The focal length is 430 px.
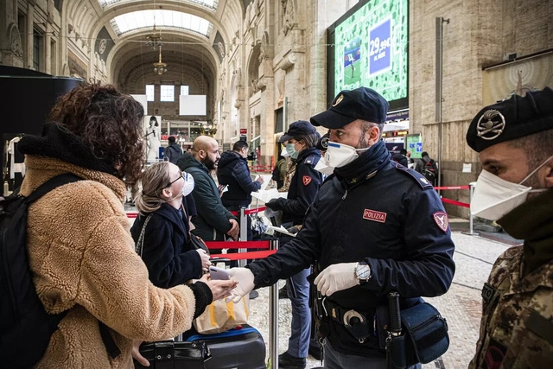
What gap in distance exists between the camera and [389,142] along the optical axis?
1430 cm

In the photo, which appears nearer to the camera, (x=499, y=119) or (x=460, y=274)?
(x=499, y=119)

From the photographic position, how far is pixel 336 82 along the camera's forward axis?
17.2 metres

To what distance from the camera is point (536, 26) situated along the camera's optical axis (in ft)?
32.8

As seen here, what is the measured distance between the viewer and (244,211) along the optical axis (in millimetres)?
5434

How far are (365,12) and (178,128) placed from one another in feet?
126

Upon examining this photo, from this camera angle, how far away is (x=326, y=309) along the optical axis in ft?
6.29

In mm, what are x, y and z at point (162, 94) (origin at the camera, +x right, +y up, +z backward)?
(-17322, 13700, -65875)

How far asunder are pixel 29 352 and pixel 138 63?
66509 millimetres

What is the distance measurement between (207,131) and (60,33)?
2055 cm

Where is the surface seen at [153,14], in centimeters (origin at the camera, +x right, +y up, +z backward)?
(-1174, 1623, -4119)

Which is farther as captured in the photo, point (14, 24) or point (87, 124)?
point (14, 24)

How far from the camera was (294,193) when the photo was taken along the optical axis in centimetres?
392

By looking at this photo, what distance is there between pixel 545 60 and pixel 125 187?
349 inches

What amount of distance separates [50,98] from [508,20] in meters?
9.45

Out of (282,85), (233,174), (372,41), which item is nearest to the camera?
(233,174)

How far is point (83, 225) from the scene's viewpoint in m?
1.22

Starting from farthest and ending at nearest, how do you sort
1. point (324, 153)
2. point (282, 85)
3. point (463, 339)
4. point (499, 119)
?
point (282, 85)
point (463, 339)
point (324, 153)
point (499, 119)

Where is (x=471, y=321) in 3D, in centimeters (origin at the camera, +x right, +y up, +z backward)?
(186, -131, -413)

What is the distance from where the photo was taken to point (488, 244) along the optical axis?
7273 millimetres

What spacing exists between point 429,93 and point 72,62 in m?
25.6

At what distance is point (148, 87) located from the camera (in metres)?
66.5

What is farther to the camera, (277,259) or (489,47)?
(489,47)
